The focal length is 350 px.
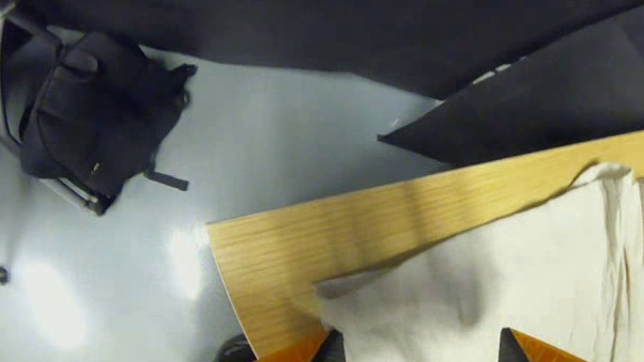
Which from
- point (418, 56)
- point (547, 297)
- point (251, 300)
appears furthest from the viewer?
point (418, 56)

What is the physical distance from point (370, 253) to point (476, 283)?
0.206 ft

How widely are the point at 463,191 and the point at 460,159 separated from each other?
28.90 inches

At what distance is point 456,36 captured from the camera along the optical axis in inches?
20.29

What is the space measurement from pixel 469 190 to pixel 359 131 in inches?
29.37

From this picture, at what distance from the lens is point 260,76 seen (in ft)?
2.754

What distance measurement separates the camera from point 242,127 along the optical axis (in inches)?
32.82

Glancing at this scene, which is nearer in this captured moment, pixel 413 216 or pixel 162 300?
pixel 413 216

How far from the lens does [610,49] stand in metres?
0.357

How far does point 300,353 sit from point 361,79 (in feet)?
2.855

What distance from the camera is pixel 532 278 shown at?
0.165 metres

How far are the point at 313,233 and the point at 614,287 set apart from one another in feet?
0.801

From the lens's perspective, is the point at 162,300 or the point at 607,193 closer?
the point at 607,193

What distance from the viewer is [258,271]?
13.5cm

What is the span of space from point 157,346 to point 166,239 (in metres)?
0.342

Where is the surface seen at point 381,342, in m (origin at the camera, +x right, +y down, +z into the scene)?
(0.023, 0.085, 0.141)

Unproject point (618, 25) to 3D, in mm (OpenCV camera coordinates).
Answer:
(411, -281, 313)

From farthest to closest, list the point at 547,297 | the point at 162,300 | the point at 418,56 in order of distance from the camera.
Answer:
the point at 162,300, the point at 418,56, the point at 547,297

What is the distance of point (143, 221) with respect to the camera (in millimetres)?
779

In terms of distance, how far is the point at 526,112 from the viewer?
565 millimetres

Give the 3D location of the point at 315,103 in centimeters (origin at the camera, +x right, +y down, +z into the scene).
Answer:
(-2.5, -22.7, 86.8)

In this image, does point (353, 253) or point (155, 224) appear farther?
point (155, 224)

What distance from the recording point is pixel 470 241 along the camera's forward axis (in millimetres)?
158
